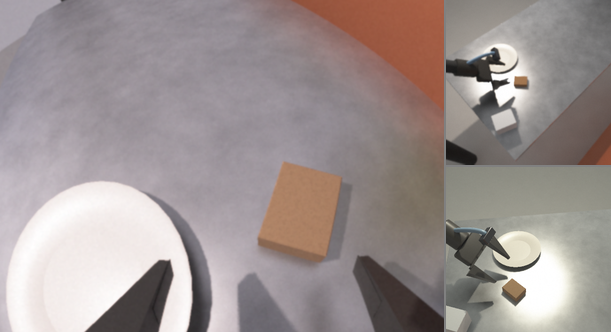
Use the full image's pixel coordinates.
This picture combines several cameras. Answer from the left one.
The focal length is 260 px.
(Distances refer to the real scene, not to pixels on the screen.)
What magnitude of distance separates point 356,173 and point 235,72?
183mm

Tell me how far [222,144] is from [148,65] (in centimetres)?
18.4

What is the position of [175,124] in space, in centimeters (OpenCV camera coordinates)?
(-4.8, -4.2, 26.2)

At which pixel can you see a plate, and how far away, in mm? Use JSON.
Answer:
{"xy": [92, 270], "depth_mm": 183}

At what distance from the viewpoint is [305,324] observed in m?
0.148

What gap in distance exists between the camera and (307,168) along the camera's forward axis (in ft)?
0.624

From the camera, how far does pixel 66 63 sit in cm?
39.3

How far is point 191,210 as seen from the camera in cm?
20.8

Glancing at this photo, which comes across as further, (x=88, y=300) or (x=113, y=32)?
(x=113, y=32)

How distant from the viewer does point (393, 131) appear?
0.740 ft

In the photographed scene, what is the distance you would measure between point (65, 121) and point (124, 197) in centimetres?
17.6

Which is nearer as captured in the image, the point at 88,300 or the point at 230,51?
the point at 88,300

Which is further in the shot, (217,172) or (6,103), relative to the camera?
(6,103)

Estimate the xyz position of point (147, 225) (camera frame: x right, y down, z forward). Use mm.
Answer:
(-57, 45, 190)

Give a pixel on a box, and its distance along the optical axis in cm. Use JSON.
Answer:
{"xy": [302, 213], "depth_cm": 17.2}

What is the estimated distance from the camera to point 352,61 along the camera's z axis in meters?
0.295

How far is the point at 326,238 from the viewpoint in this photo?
6.27 inches

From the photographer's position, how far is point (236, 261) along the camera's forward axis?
0.592ft

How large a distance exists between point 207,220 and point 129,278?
77 millimetres
